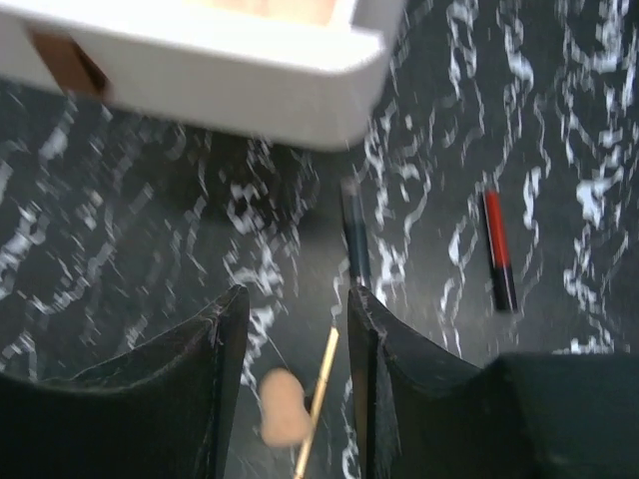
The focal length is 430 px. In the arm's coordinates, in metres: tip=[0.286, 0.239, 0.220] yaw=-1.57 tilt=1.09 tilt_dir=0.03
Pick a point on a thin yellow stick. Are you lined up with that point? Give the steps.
Thin yellow stick: pixel (333, 331)
Spot straight below the gripper: (317, 321)
Gap right in the image ≈ 0.014 m
Gap up in the image ≈ -0.008 m
Image right, in the arm's axes = (cos(yaw), sin(yaw)) = (cos(-1.57), sin(-1.57)) = (0.001, -1.000)
Image up, in the arm's axes = (-sin(yaw), cos(yaw)) = (1.000, 0.001)
Move = gap right * image right + gap up * image up = 0.014 * (0.001, -1.000) + (-0.008) * (1.000, 0.001) = (-0.008, -0.014) m
Target = tip + move = (0.286, 0.239) + (-0.008, -0.014) = (0.278, 0.225) m
Distance to move = sqrt((-0.008)^2 + (-0.014)^2) = 0.016 m
Lined up (within 0.02 m)? 0.016 < 0.02, so yes
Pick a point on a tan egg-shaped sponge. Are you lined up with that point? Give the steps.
Tan egg-shaped sponge: pixel (287, 421)
Spot straight below the gripper: (317, 321)
Gap right in the image ≈ -0.021 m
Gap up in the image ≈ -0.073 m
Image right, in the arm's axes = (cos(yaw), sin(yaw)) = (cos(-1.57), sin(-1.57)) = (0.001, -1.000)
Image up, in the arm's axes = (-sin(yaw), cos(yaw)) = (1.000, 0.001)
Move = gap right * image right + gap up * image up = -0.021 * (0.001, -1.000) + (-0.073) * (1.000, 0.001) = (-0.073, 0.021) m
Target = tip + move = (0.286, 0.239) + (-0.073, 0.021) = (0.213, 0.260) m
Distance to move = sqrt((-0.073)^2 + 0.021^2) = 0.076 m
Lined up (within 0.02 m)? 0.076 >= 0.02, so no
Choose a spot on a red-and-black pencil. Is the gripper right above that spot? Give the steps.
Red-and-black pencil: pixel (503, 281)
Spot straight below the gripper: (317, 321)
Gap right in the image ≈ 0.154 m
Gap up in the image ≈ 0.031 m
Image right, in the arm's axes = (cos(yaw), sin(yaw)) = (cos(-1.57), sin(-1.57)) = (0.001, -1.000)
Image up, in the arm's axes = (-sin(yaw), cos(yaw)) = (1.000, 0.001)
Move = gap right * image right + gap up * image up = 0.154 * (0.001, -1.000) + 0.031 * (1.000, 0.001) = (0.031, -0.154) m
Target = tip + move = (0.286, 0.239) + (0.031, -0.154) = (0.317, 0.085) m
Distance to move = sqrt(0.031^2 + (-0.154)^2) = 0.157 m
Lined up (within 0.02 m)? 0.157 >= 0.02, so no
